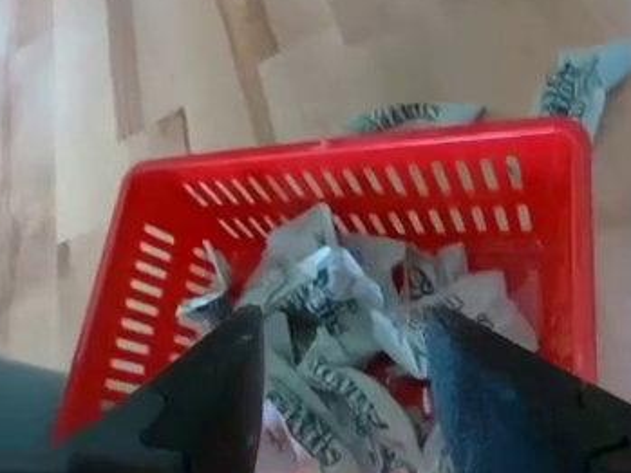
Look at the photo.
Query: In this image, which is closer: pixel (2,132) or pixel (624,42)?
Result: Pixel (624,42).
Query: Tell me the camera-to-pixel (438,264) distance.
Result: 199mm.
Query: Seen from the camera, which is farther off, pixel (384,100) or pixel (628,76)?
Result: Pixel (384,100).
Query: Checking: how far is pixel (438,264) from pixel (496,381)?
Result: 123mm.
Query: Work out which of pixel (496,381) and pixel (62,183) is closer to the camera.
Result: Pixel (496,381).
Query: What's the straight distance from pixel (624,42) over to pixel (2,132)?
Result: 348mm.
